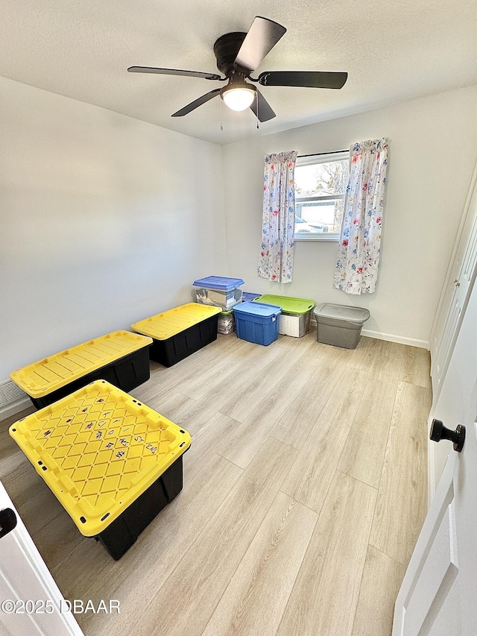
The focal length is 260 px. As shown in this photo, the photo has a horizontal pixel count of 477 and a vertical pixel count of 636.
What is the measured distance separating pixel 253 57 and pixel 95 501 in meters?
2.16

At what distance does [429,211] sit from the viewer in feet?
7.88

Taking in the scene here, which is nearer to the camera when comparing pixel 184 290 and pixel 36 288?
pixel 36 288

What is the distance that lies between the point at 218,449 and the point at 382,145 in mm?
2956

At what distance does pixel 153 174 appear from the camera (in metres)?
2.71

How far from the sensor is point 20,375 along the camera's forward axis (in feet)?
6.21

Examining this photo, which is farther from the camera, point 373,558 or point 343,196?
point 343,196

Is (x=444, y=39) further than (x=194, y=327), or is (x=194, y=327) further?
(x=194, y=327)

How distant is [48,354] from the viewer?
218cm

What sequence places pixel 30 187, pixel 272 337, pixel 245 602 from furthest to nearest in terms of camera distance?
pixel 272 337, pixel 30 187, pixel 245 602

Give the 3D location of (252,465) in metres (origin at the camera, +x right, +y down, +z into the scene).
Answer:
(0.08, 0.88, 1.55)

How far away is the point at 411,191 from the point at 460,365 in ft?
6.55

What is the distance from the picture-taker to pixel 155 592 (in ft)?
3.41

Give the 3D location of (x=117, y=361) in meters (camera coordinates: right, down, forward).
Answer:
(-0.99, 0.35, 2.11)

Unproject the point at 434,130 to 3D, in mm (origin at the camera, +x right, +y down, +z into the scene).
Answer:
(1686, -1619, 2232)

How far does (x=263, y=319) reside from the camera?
2859mm

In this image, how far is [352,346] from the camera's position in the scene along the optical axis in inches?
109

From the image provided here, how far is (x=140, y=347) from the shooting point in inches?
88.6

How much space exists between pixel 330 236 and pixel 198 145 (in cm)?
195

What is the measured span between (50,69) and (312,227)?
2610 millimetres

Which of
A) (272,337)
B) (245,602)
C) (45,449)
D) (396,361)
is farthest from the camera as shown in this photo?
(272,337)

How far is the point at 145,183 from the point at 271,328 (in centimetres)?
202

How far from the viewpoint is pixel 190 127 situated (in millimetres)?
2760
